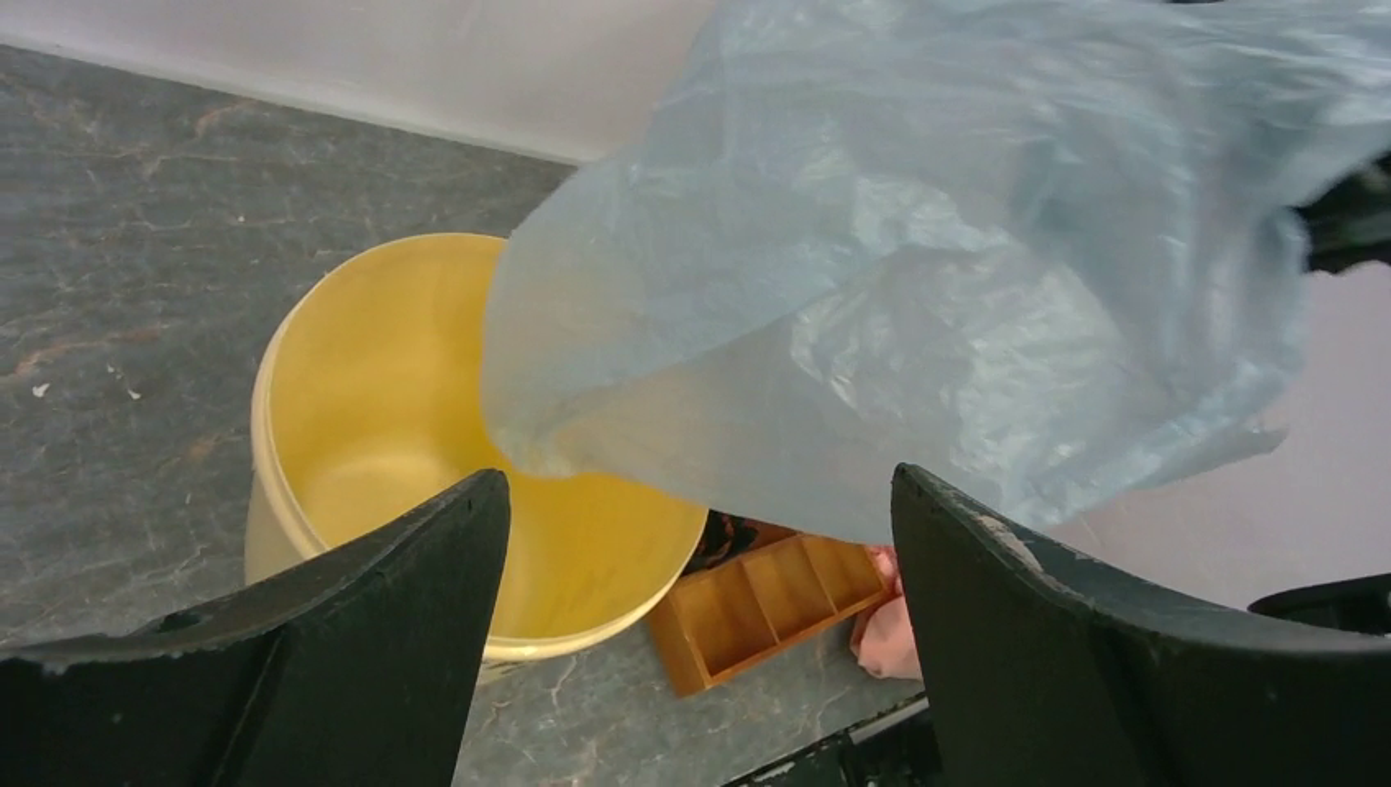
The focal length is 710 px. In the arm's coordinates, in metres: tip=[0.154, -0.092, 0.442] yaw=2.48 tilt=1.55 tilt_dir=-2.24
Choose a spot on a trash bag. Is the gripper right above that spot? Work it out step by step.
Trash bag: pixel (998, 138)
Spot straight below the gripper: below the image
Gap right in the image: about 0.070 m
Gap up in the image: about 0.114 m
Image right, in the arm's axes = (cos(yaw), sin(yaw)) = (cos(2.48), sin(2.48)) = (-0.789, 0.614)
Image up, in the arm's axes = (-sin(yaw), cos(yaw)) = (-0.614, -0.789)
Move = gap right * image right + gap up * image up = 0.070 * (-0.789, 0.614) + 0.114 * (-0.614, -0.789) = (-0.125, -0.047) m
Target = tip + move = (0.154, -0.092) + (-0.125, -0.047) = (0.029, -0.139) m
Distance to move = sqrt((-0.125)^2 + (-0.047)^2) = 0.134 m
Lined up (within 0.02 m)? 0.134 >= 0.02, so no
